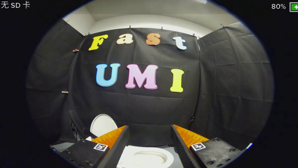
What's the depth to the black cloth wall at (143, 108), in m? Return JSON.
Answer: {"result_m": 0.884}
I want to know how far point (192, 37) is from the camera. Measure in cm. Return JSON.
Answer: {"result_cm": 104.0}
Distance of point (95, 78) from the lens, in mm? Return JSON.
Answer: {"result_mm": 895}
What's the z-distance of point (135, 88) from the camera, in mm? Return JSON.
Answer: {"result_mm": 909}
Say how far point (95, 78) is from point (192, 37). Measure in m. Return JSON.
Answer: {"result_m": 1.520}
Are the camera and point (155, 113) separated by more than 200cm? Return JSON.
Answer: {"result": false}
